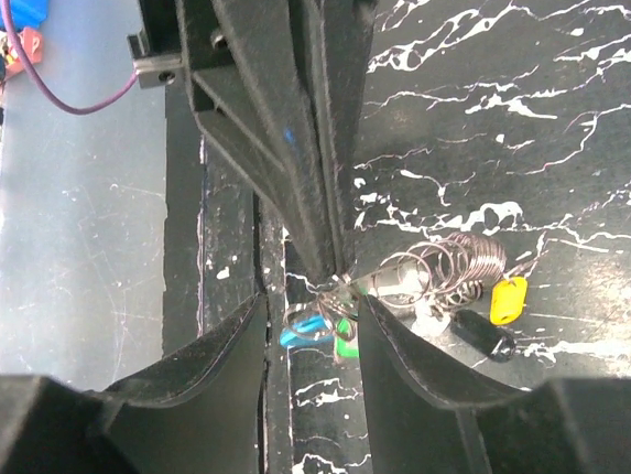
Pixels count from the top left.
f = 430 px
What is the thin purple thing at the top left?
It is a thin cable or wire.

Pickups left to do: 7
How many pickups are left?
There are 7 pickups left.

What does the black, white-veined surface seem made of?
Marble or marble-look material

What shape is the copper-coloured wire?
It is wound into a coil of round loops.

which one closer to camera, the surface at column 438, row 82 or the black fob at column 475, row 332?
black fob at column 475, row 332

